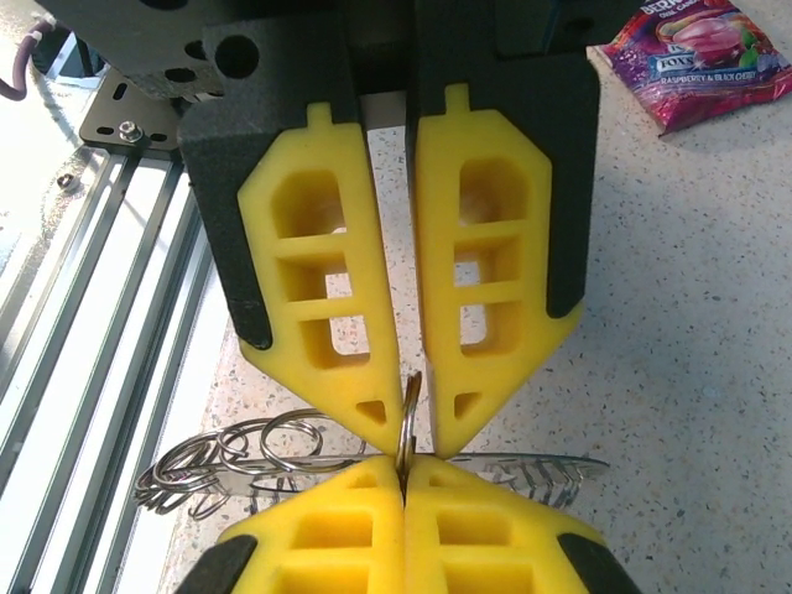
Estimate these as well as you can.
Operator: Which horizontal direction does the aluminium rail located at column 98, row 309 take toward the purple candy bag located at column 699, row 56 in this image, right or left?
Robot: Right.
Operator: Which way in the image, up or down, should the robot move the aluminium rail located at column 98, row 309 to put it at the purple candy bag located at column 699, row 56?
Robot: Up.
